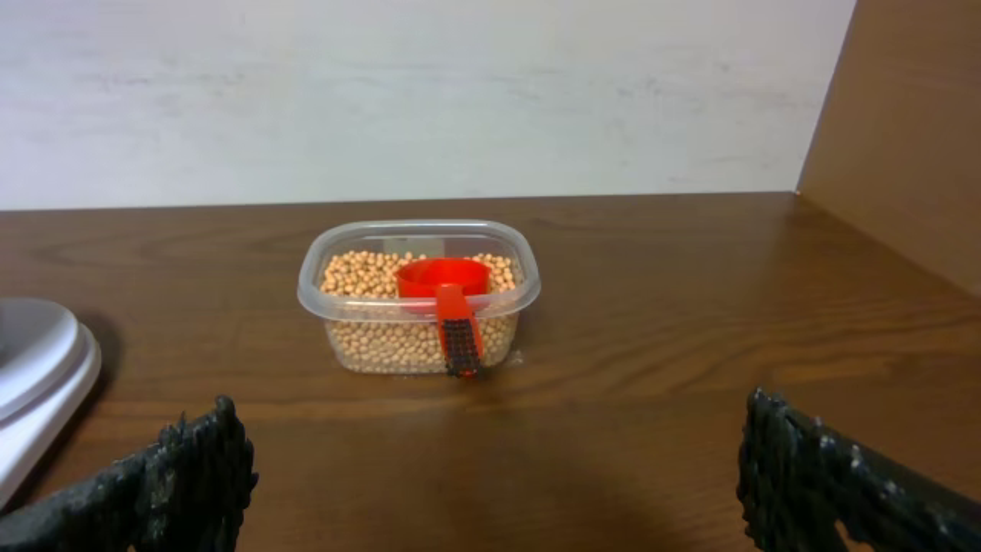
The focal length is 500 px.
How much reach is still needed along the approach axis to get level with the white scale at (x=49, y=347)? 19.1 centimetres
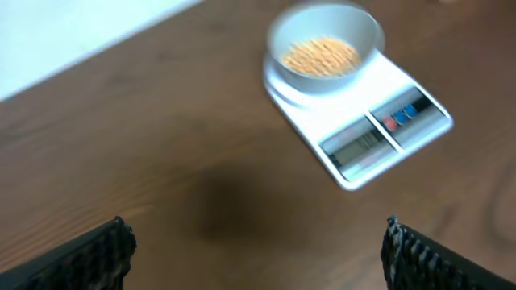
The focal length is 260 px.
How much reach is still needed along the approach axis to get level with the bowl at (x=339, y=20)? 28.7 centimetres
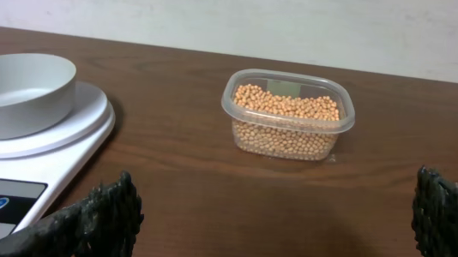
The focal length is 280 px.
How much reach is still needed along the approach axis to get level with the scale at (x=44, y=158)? 15.6 centimetres
